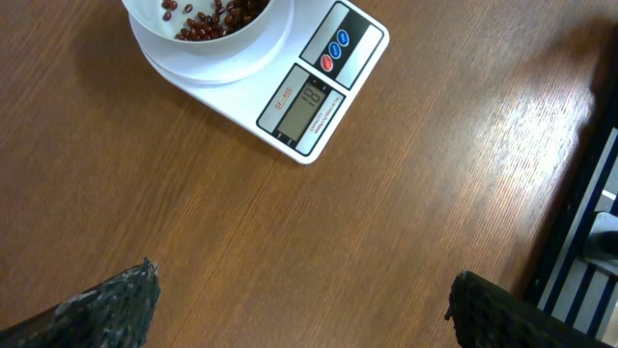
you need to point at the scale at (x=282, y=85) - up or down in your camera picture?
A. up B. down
A.
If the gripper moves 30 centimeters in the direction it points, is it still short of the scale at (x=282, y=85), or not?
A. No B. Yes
A.
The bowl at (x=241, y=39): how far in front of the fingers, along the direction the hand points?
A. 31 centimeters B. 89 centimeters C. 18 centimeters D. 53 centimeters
C.
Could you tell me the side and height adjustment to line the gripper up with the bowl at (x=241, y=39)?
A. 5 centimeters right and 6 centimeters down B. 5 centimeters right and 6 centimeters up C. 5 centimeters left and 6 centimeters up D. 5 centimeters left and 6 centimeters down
C.
